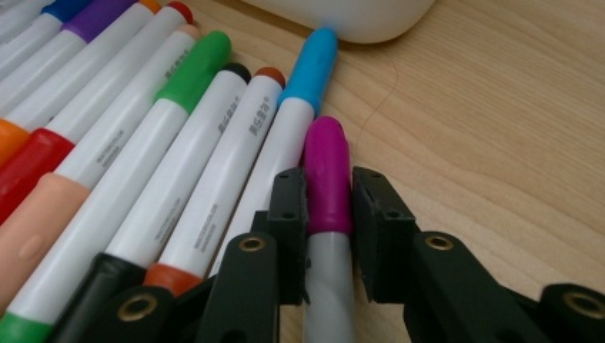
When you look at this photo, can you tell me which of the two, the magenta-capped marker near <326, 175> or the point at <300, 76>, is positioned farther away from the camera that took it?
point at <300, 76>

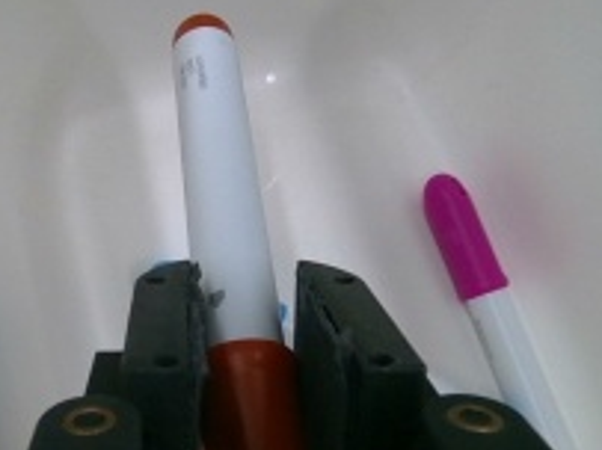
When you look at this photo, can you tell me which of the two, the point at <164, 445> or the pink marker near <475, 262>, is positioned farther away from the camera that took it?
pink marker near <475, 262>

